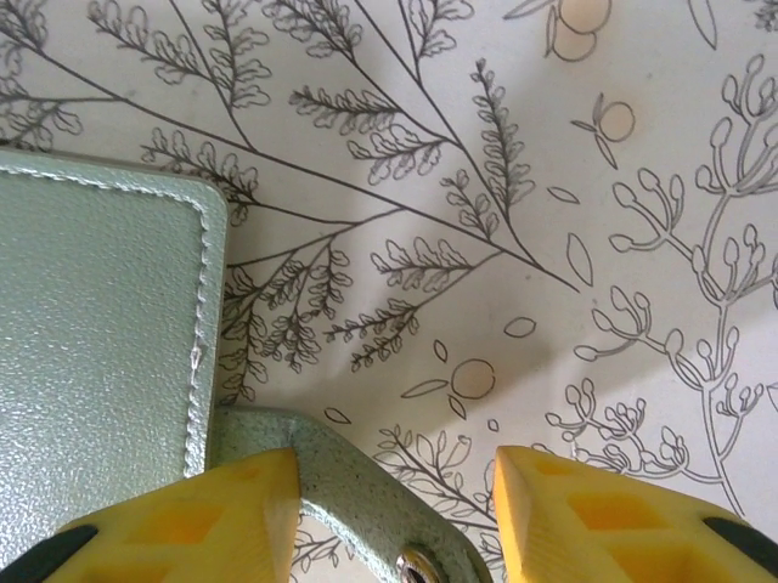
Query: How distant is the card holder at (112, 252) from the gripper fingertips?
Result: 0.065 m in a straight line.
